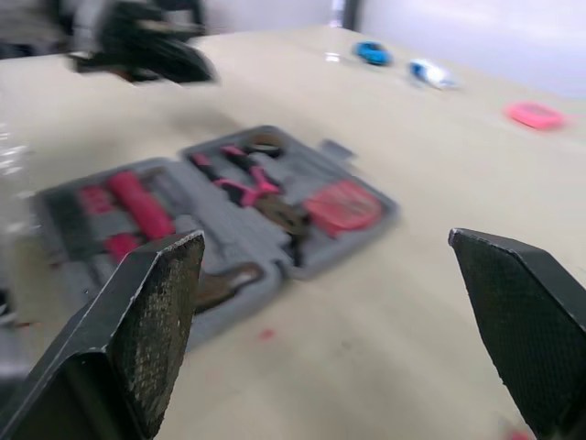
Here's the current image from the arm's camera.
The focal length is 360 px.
Q: What's the depth to the spot at (390, 192)? Report lengths in inches. Answer in a sentence.
A: Its depth is about 13.1 inches.
Q: Tell me which of the spot at (545, 131) and the spot at (207, 292) sits nearer to the lens. Answer in a sentence.
A: I'd say the spot at (207, 292).
Q: What's the z-distance of the spot at (383, 245) from the camera? Report lengths in inches. Answer in a sentence.
A: I'd say 11.0 inches.
Q: Depth estimate for the spot at (289, 285), please. Report lengths in inches. Tell me briefly.
A: Maybe 9.8 inches.
Q: How far is the spot at (170, 163) from where the picture was taken? Report lengths in inches. Answer in a sentence.
A: The camera is 13.2 inches from the spot at (170, 163).
Q: I need the actual distance from the spot at (383, 245) to the spot at (511, 351), not the on-screen one. Report lengths in inches. Tell me briefly.
A: Around 8.2 inches, point to point.
Q: How far from the camera would you say the spot at (511, 351) is? Report lengths in inches. Tell me briefly.
A: Maybe 2.9 inches.
Q: Give the 3D distance separating the spot at (170, 163) and the spot at (390, 192). Report lengths in inches. Tell me briefly.
A: Around 8.2 inches.
